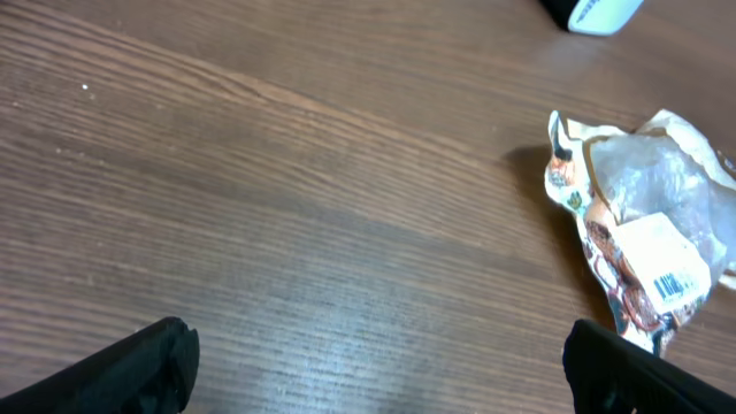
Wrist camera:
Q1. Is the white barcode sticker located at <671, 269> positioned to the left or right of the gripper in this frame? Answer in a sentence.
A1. From the hand's current position, the white barcode sticker located at <671, 269> is to the right.

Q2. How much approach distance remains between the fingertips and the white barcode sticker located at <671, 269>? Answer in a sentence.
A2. Along the gripper's pointing direction, the white barcode sticker located at <671, 269> lies ahead of the fingertips by 10.1 cm.

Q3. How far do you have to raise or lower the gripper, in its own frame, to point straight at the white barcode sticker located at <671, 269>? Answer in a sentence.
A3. The up/down move of the end effector in its own frame that lines it up with the white barcode sticker located at <671, 269> is 5.0 cm down.

